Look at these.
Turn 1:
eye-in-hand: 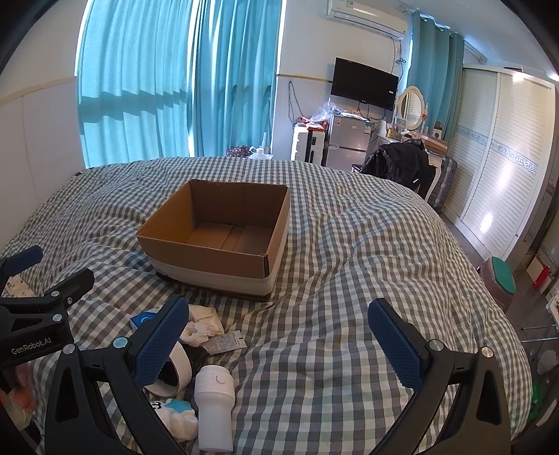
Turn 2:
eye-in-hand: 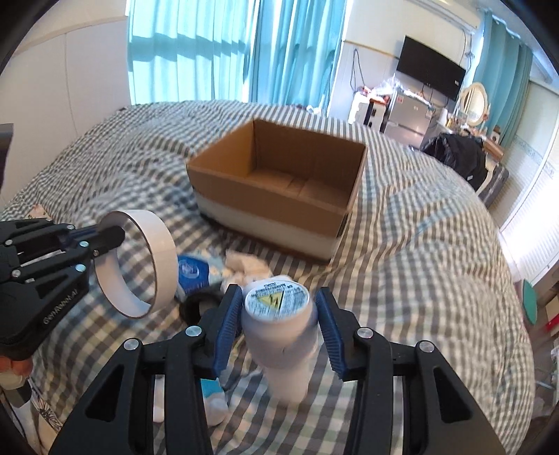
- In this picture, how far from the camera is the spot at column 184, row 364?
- about 0.055 metres
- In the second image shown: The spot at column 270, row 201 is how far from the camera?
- about 0.242 metres
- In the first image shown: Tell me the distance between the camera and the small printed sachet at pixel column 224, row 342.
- about 0.261 metres
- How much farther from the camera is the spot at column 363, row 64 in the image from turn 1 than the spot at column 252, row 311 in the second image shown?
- 1.481 metres
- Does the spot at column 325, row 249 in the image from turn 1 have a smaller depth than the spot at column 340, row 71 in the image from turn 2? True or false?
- true
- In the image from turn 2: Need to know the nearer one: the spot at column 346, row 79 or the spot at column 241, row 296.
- the spot at column 241, row 296
